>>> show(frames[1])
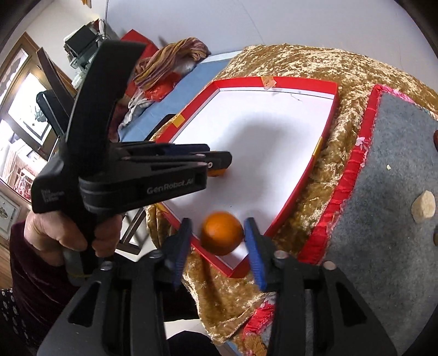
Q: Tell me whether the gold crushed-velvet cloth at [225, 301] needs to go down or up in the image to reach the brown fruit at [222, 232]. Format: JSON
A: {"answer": "up"}
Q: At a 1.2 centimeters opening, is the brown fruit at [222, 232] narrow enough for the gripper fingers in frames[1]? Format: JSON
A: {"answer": false}
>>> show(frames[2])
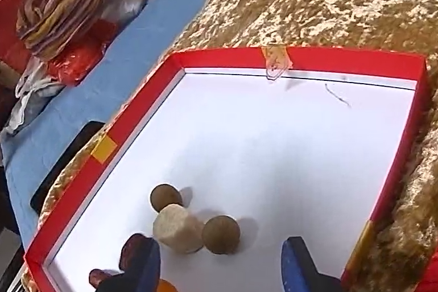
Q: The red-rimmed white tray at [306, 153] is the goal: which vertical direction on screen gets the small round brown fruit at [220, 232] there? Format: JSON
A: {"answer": "up"}
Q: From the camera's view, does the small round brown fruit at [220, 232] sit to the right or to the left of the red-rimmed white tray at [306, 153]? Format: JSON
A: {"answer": "left"}
